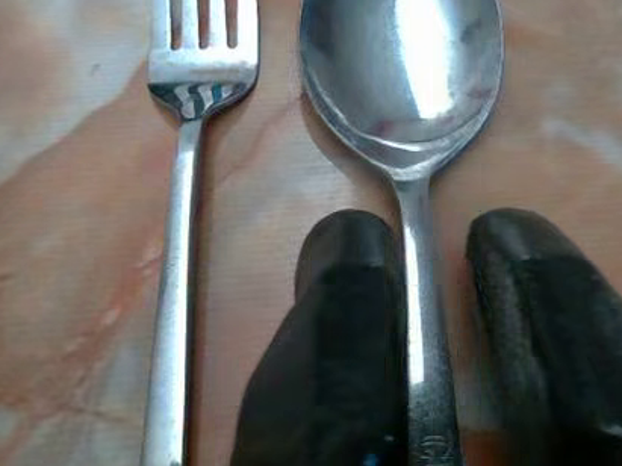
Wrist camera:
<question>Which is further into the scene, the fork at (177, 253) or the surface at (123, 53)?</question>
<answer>The surface at (123, 53).</answer>
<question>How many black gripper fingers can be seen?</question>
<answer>There are two black gripper fingers in view.</answer>
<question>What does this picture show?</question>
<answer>A shiny metal fork and spoon lie side by side on a peach-toned surface, with black gripper fingers on either side of the spoon's handle.</answer>
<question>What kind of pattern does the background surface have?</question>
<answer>The surface has a marble-like pattern with streaks and veins.</answer>
